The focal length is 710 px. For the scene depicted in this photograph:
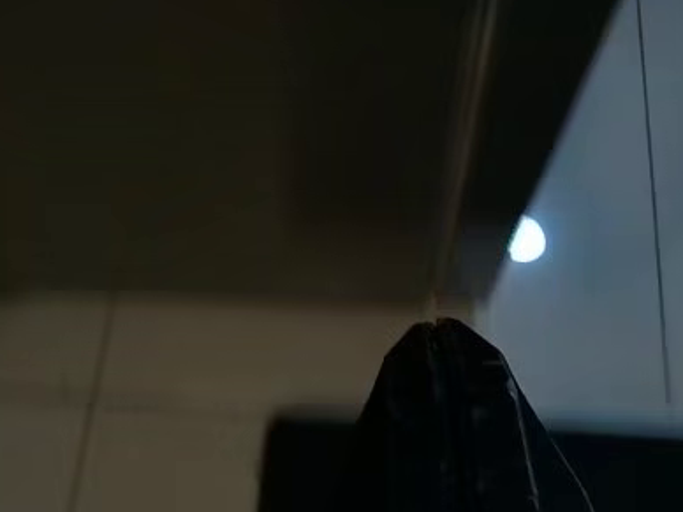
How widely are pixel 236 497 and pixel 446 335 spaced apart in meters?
0.664

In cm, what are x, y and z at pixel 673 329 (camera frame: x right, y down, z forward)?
(35.1, 7.8, 72.2)

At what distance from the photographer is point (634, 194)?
2.545 ft

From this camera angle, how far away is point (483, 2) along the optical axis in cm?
27.5

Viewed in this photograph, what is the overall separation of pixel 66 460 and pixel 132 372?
110mm

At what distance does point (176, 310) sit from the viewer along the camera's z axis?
2.622 ft

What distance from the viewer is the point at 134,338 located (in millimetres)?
795

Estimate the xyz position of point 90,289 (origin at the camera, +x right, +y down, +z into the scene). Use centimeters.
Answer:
(-27.5, 3.7, 79.1)

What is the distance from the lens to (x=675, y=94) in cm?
81.2

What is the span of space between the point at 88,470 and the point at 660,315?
24.43 inches

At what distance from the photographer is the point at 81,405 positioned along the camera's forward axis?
771mm

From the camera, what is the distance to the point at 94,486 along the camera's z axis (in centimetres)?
73.1

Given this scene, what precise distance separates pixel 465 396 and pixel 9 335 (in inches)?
32.89

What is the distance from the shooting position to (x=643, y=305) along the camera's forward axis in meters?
0.731

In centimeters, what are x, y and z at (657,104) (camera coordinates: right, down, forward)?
(37.4, -17.9, 81.0)

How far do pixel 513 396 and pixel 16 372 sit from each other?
32.17 inches

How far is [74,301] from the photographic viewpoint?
0.820 meters
